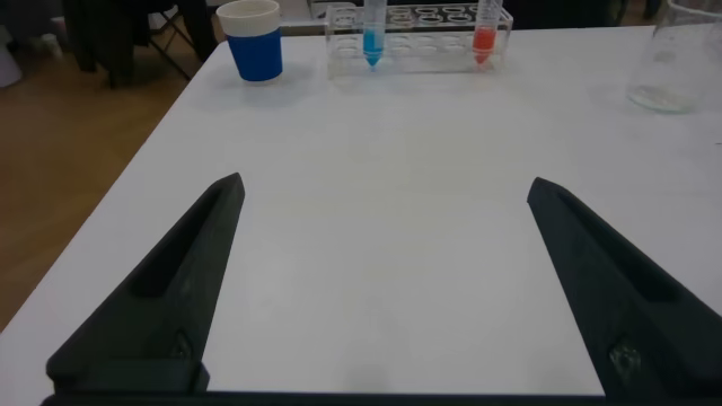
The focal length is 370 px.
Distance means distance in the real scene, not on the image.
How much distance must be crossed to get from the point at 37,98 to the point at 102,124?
61.5cm

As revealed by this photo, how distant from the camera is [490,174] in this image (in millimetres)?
347

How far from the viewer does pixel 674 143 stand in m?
0.37

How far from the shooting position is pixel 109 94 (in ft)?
6.84

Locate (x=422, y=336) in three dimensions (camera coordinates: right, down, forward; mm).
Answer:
(43, 87, 233)

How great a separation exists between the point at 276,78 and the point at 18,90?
254.8cm

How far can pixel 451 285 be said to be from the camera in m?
0.26

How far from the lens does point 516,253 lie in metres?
0.28

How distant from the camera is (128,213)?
1.059ft

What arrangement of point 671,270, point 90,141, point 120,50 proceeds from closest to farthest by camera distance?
point 671,270, point 90,141, point 120,50

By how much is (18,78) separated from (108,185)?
1.52 meters

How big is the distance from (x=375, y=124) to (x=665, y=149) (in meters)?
0.30

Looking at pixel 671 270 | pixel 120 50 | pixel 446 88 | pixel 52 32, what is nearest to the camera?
pixel 671 270

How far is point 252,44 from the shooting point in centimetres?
45.1

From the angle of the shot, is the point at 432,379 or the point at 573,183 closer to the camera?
the point at 432,379

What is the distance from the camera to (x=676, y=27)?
0.37 meters

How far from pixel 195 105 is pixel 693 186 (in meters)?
0.54

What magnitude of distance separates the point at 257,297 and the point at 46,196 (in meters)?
1.66

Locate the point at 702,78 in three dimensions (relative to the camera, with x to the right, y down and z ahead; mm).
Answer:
(369, -131, 384)

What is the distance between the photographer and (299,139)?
400 mm

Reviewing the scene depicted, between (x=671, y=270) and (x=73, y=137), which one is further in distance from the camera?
(x=73, y=137)

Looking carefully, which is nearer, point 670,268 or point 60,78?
point 670,268

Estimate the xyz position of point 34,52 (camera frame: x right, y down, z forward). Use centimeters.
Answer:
(-228.1, -106.2, 256.8)
